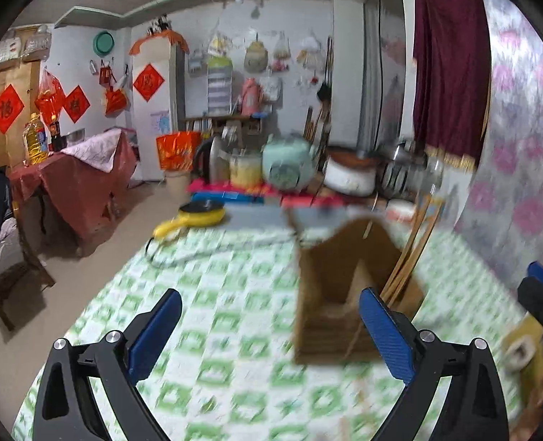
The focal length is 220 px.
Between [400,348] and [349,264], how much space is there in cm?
18.9

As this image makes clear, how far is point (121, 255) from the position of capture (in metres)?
1.203

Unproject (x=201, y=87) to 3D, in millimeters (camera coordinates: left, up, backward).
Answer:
(771, 1487, -2057)

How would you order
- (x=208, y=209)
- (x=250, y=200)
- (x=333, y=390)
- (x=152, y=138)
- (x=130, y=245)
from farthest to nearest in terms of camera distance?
(x=152, y=138)
(x=130, y=245)
(x=250, y=200)
(x=208, y=209)
(x=333, y=390)

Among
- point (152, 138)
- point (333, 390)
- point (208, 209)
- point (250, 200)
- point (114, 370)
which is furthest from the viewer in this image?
point (152, 138)

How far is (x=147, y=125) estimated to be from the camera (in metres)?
1.989

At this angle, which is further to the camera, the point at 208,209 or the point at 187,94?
the point at 187,94

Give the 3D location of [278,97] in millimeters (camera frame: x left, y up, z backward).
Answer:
(-72, 1302, -2086)

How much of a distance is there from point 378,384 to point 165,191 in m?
2.349

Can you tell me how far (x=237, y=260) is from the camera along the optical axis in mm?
475

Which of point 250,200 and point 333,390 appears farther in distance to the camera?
point 250,200

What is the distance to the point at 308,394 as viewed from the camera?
0.207m

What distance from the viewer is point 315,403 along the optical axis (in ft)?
0.639

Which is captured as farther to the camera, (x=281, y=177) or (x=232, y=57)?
(x=232, y=57)

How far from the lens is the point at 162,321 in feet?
0.274

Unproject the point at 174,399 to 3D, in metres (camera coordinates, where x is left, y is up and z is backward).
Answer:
(0.119, -0.217, -0.183)

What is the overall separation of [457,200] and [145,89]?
106.35 inches

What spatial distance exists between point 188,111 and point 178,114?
0.609 feet

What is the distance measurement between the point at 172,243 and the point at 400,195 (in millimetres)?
869

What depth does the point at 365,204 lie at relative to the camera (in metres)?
0.853

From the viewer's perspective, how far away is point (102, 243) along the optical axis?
129.5 centimetres

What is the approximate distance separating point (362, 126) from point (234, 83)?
4.581ft

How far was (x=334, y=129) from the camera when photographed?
2.047 meters
